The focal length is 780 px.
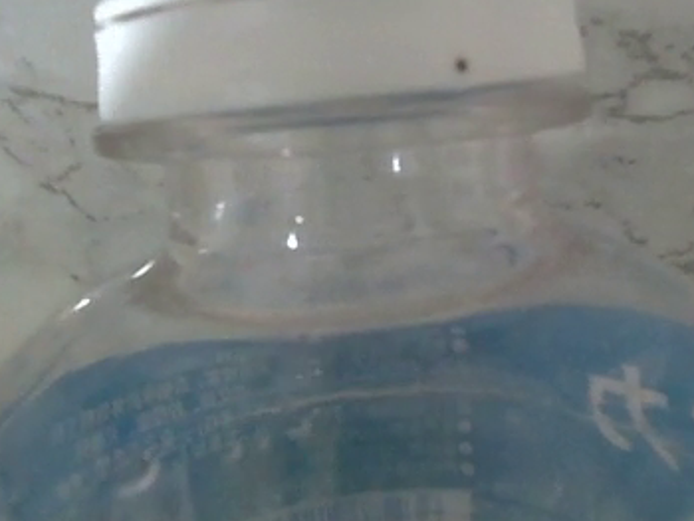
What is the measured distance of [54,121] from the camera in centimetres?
8.9

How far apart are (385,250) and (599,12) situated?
0.115 ft

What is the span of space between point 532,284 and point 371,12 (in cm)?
3.5

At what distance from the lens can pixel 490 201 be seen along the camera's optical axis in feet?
0.279

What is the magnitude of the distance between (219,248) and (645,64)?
5.1cm

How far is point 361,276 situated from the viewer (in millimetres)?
84

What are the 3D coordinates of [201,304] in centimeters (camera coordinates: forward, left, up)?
(8.6, 1.6, -0.5)

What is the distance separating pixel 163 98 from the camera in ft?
0.260

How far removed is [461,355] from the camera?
8.2cm

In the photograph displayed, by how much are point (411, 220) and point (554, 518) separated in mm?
33

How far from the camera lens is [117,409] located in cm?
7.9

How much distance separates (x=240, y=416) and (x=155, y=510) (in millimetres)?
11

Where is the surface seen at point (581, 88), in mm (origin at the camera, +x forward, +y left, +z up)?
(83, -26, 19)

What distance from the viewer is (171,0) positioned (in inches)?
3.03

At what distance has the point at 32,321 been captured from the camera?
0.095m

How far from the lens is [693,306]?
0.291 ft

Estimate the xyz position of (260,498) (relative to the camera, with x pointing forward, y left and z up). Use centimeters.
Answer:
(7.2, 0.8, -2.1)

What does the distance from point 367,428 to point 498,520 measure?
0.014m
